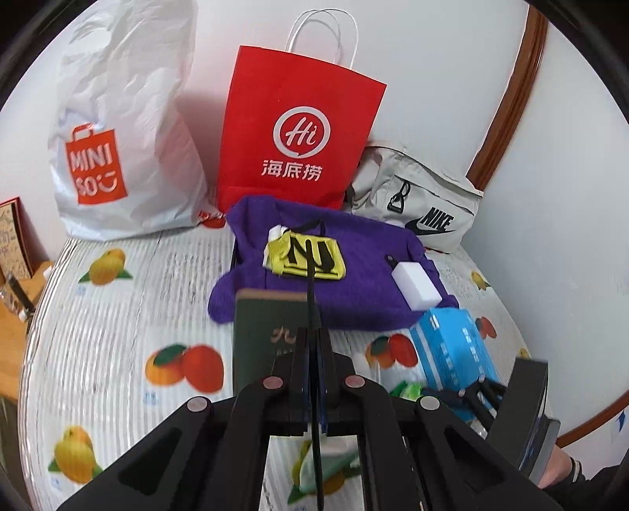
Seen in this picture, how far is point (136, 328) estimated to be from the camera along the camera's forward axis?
0.210 metres

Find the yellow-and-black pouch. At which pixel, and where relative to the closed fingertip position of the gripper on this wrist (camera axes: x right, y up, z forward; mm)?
(333, 256), offset (32, 58, 206)

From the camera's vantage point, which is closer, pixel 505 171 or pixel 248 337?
pixel 248 337

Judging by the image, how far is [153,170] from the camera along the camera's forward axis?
21.2 cm

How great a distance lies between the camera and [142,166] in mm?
199

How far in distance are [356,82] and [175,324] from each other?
39.9 cm

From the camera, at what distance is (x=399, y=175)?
0.401 meters

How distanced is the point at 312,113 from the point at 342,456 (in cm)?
41.9

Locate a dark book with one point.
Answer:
(267, 342)

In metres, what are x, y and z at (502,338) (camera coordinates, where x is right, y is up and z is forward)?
(0.403, -0.137, 0.376)

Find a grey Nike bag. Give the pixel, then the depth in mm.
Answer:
(425,204), 422 mm

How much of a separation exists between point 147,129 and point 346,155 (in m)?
0.298

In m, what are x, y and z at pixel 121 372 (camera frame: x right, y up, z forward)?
(-0.190, -0.099, 0.172)

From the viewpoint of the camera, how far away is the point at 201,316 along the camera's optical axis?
0.249 meters

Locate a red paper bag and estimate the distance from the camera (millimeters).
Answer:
(299, 130), 308 millimeters

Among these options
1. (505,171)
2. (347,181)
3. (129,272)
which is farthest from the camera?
(505,171)

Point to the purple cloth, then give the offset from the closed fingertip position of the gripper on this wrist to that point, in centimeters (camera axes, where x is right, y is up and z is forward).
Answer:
(372, 278), offset (9.7, 2.6, 23.9)

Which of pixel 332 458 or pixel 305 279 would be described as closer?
pixel 332 458

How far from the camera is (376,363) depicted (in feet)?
0.897

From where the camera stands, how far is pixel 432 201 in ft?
1.388

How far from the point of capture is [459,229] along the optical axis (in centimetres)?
48.4

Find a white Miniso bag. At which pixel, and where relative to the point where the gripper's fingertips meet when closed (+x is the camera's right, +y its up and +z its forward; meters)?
(126,138), offset (-0.190, 0.174, 0.034)

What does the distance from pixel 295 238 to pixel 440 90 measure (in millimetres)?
517
